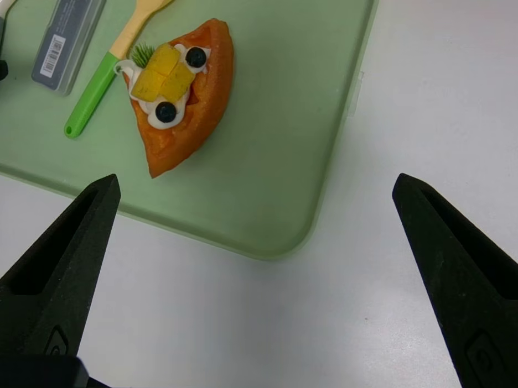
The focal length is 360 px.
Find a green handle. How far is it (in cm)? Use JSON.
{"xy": [104, 73], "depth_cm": 28.2}
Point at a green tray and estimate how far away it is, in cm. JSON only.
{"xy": [237, 198], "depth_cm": 26.1}
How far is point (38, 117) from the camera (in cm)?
31.6
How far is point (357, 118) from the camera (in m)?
0.239
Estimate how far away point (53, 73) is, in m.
0.294
